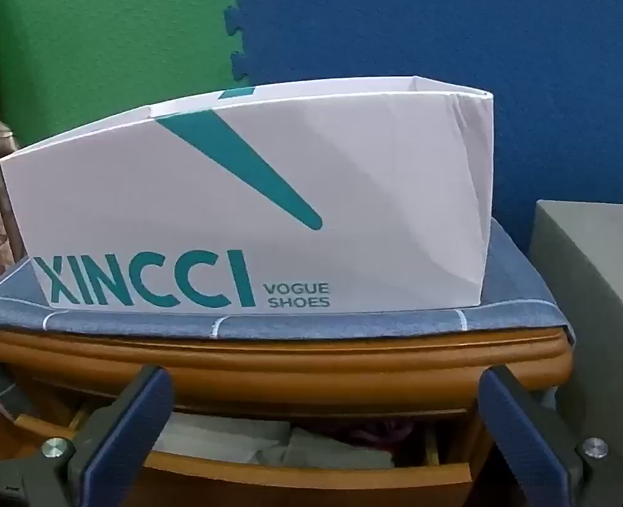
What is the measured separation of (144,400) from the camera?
95 mm

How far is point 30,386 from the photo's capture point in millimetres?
291

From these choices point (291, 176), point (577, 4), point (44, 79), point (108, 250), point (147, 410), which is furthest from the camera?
point (44, 79)

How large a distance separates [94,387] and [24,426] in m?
0.126

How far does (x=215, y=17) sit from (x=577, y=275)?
598mm

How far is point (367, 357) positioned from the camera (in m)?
0.181

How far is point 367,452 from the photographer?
0.858 feet

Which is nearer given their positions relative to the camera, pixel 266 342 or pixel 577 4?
pixel 266 342

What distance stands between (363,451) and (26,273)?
1.095 feet

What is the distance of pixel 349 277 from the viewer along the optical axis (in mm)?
192

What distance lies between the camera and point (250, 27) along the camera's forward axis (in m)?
0.498

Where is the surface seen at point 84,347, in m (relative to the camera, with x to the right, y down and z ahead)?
(-0.145, 0.059, 0.205)

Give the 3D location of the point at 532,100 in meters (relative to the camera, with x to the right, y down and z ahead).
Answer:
(0.327, -0.229, 0.463)

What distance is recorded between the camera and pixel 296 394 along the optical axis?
18.5 cm

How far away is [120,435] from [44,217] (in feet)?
0.598

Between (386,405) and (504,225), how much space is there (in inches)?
19.32

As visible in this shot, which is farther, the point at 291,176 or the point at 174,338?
the point at 174,338

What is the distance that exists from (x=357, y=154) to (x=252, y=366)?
4.58 inches

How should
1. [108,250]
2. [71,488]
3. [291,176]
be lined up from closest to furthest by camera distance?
[71,488], [291,176], [108,250]

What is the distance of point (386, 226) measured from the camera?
0.581 ft

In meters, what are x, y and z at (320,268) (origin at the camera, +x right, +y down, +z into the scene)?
(0.004, 0.008, 0.191)

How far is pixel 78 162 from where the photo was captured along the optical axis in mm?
174
